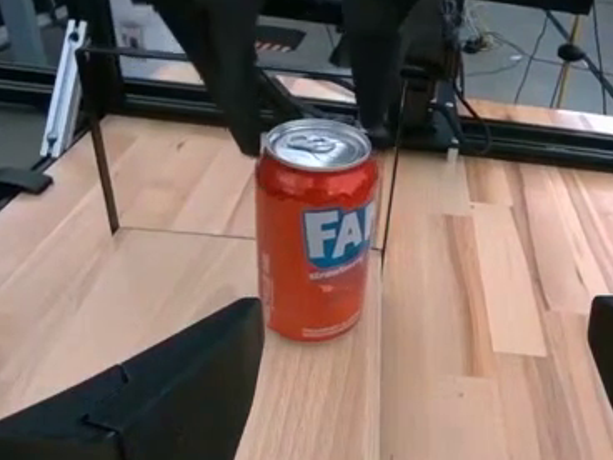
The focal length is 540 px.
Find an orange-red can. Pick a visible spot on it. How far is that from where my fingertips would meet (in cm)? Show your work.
Where the fingertips would meet: at (435, 315), depth ≈ 10.9 cm
Orange-red can: at (317, 170), depth ≈ 26.5 cm
Ahead = object depth - fingertip depth = 26.5 - 10.9 = 15.6 cm
Right of the fingertips ≈ -4.3 cm
Down from the fingertips ≈ -4.4 cm
Distance = √(ahead² + right² + down²) = √(15.6² + (-4.3)² + (-4.4)²) = 16.8 cm
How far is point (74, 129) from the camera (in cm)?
58.3
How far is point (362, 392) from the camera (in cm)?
30.4
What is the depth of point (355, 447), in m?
0.275
